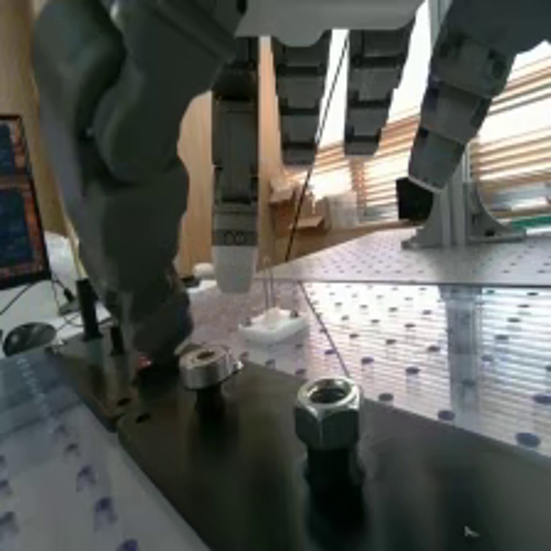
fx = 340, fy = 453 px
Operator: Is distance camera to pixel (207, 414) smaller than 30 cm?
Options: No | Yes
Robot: Yes
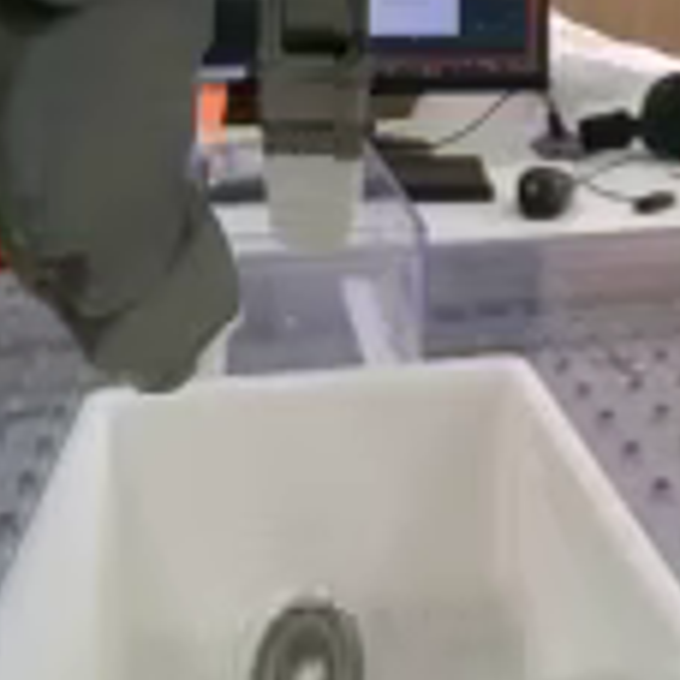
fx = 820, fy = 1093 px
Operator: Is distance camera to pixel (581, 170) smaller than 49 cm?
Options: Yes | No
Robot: No
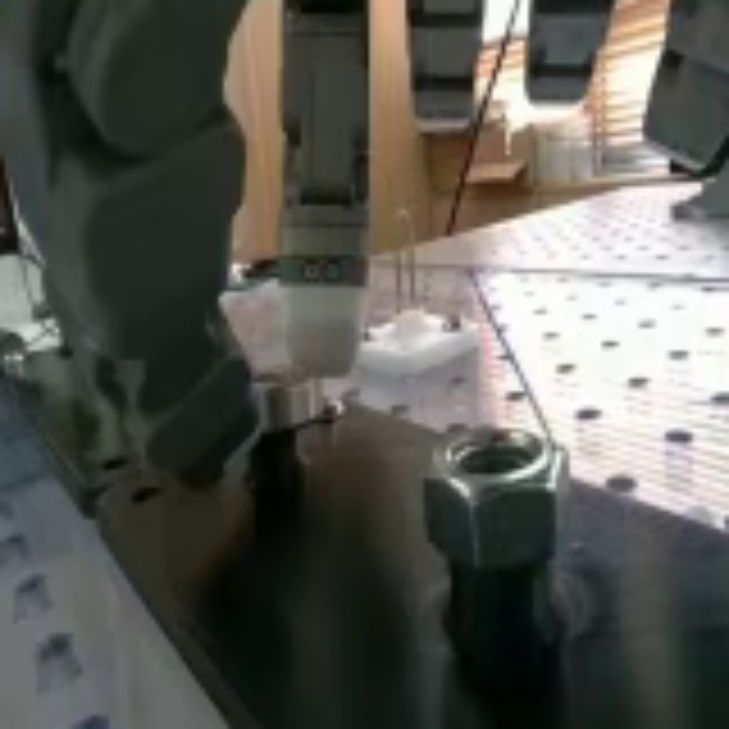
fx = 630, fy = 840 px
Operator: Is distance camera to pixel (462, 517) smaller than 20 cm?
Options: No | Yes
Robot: Yes
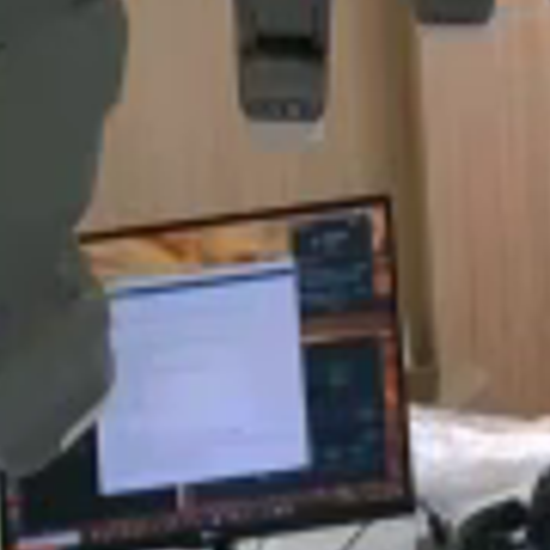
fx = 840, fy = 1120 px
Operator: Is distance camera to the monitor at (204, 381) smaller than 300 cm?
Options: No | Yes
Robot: Yes
